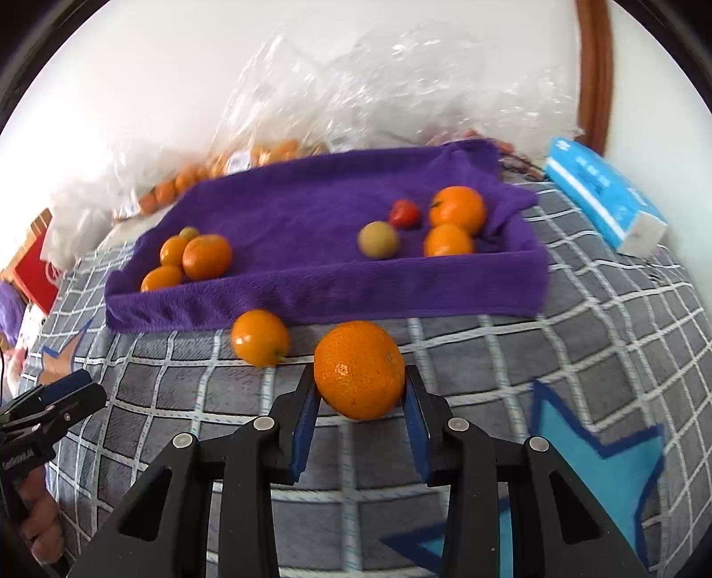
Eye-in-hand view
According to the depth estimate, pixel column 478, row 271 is 0.139 m from the camera.
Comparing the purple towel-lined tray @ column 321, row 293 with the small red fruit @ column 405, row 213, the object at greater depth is the small red fruit.
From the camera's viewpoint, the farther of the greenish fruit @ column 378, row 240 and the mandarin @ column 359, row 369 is the greenish fruit.
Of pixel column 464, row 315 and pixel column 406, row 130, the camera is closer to pixel column 464, row 315.
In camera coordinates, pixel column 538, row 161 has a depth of 0.316 m.
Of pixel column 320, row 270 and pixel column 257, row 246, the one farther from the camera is pixel column 257, row 246.
